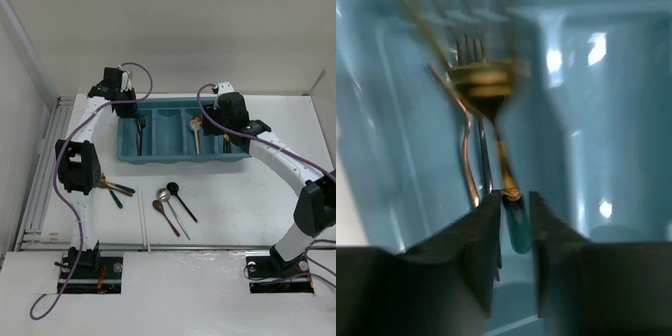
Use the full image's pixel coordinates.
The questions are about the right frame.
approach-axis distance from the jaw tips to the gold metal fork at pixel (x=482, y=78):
11 cm
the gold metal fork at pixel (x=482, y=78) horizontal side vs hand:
left
